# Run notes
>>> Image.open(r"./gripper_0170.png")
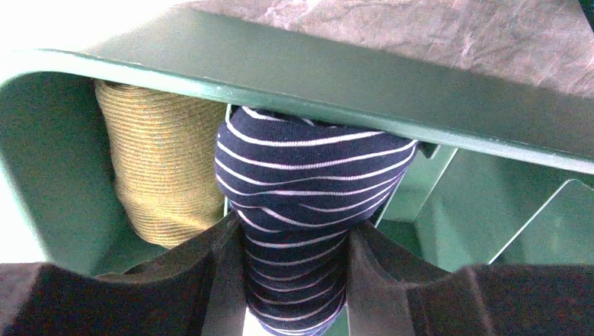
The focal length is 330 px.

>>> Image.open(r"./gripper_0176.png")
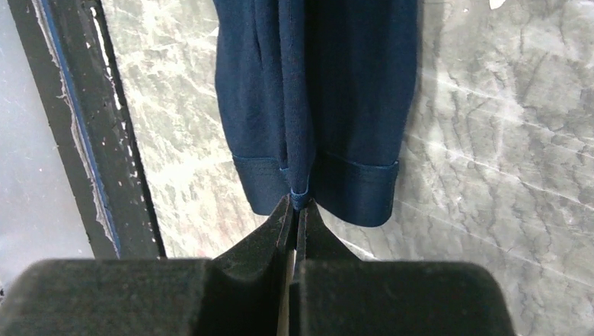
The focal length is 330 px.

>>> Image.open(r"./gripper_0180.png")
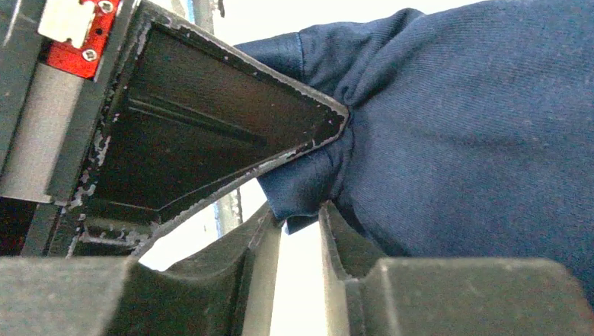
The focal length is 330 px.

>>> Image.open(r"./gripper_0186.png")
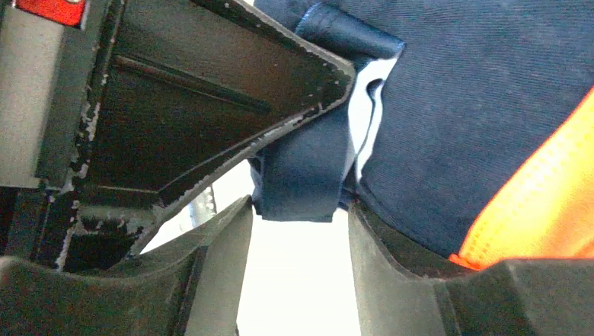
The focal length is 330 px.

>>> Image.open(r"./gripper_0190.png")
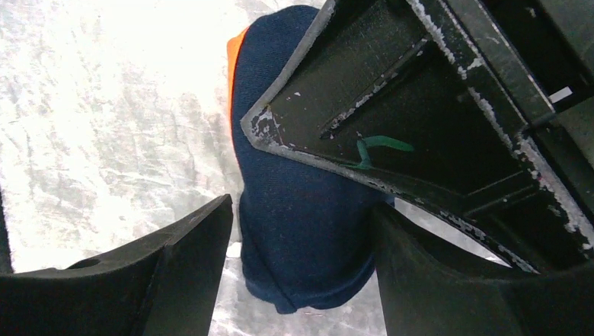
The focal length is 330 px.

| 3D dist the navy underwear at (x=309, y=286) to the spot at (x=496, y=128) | 0.09 meters |
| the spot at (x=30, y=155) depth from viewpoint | 0.16 meters |
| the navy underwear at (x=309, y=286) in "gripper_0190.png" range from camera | 0.12 meters |
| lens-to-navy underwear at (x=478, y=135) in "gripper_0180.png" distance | 0.08 meters |
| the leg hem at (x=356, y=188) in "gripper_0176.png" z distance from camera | 0.17 meters |
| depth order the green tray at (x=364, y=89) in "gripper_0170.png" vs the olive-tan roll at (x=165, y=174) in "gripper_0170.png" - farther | The olive-tan roll |
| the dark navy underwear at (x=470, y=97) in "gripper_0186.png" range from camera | 0.08 meters |
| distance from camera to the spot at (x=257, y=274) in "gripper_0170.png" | 0.11 meters |
